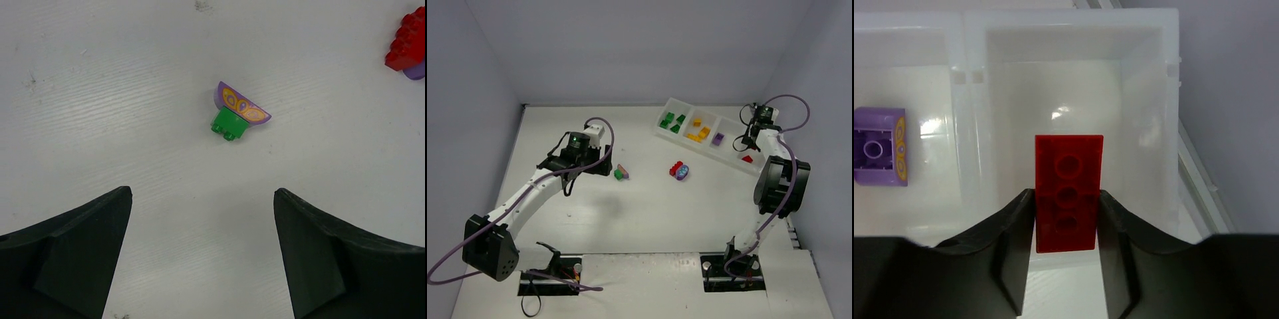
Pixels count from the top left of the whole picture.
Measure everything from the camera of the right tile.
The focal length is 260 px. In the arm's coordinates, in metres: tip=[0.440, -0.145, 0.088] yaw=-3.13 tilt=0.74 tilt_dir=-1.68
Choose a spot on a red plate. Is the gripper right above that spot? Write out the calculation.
Red plate: at (1068, 165)
Going straight down, the gripper lands at: (1064, 194)
Error right in the picture ≈ -0.001 m
Error up in the picture ≈ 0.020 m
Picture right, in the arm's axes = (cos(yaw), sin(yaw)) = (cos(-3.13), sin(-3.13)) = (-1.000, -0.012)
Picture up, in the arm's axes = (-sin(yaw), cos(yaw)) = (0.012, -1.000)
Move = error right × picture right + error up × picture up = -0.001 × (-1.000, -0.012) + 0.020 × (0.012, -1.000) = (0.001, -0.020) m
Target = tip + move = (0.440, -0.145) + (0.001, -0.020) = (0.441, -0.165) m
Distance to move = √(0.001² + (-0.020)²) = 0.02002 m
Lined up (within 0.02 m)? 0.02002 ≥ 0.02, so no
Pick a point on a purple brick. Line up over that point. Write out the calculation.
Purple brick: at (878, 146)
Going straight down, the gripper lands at: (1064, 194)
Error right in the picture ≈ -0.135 m
Error up in the picture ≈ 0.027 m
Picture right, in the arm's axes = (cos(yaw), sin(yaw)) = (cos(-3.13), sin(-3.13)) = (-1.000, -0.012)
Picture up, in the arm's axes = (-sin(yaw), cos(yaw)) = (0.012, -1.000)
Move = error right × picture right + error up × picture up = -0.135 × (-1.000, -0.012) + 0.027 × (0.012, -1.000) = (0.135, -0.025) m
Target = tip + move = (0.440, -0.145) + (0.135, -0.025) = (0.575, -0.170) m
Distance to move = √(0.135² + (-0.025)²) = 0.137 m
Lined up before the move (within 0.02 m)? 0.137 ≥ 0.02, so no
